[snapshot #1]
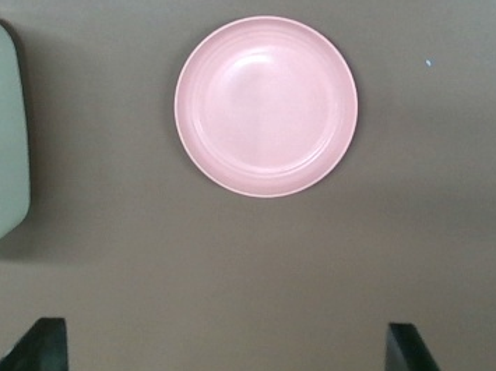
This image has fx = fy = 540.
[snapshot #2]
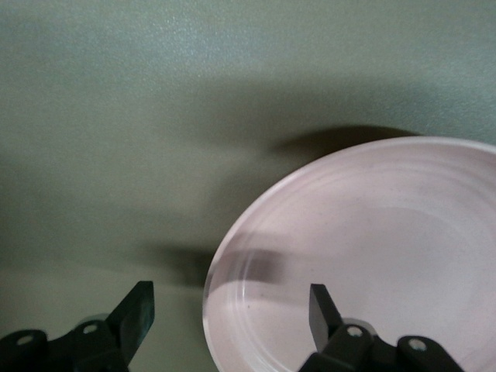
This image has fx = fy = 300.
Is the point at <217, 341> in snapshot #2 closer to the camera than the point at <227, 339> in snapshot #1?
yes
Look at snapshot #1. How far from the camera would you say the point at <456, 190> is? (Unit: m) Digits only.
0.62
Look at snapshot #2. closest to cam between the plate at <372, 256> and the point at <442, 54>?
point at <442, 54>
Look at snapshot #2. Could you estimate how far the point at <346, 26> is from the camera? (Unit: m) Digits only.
0.13
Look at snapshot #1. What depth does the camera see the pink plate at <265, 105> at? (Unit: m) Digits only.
0.60
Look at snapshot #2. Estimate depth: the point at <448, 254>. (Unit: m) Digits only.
0.16
